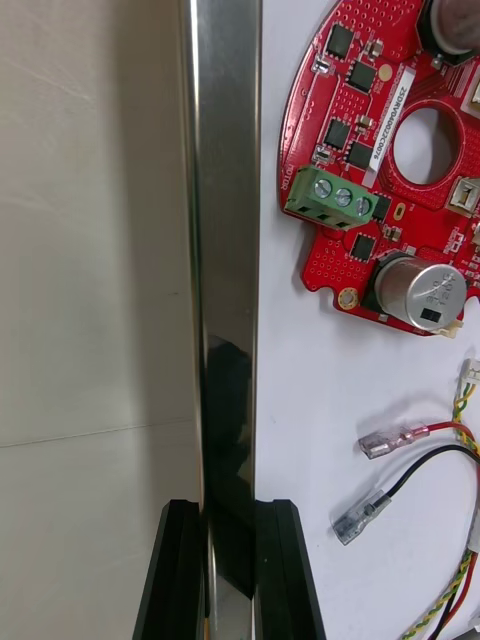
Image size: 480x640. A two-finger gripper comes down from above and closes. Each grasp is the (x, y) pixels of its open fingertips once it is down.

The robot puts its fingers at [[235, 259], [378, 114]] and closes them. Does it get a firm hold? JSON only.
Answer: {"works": true}

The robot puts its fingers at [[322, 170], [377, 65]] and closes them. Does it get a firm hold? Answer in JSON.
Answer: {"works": false, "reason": "finger_hits_object"}

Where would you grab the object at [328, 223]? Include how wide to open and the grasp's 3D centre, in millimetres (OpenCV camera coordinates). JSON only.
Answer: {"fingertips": [[299, 259], [352, 148]], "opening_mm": 35, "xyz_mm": [28, -34, 116]}

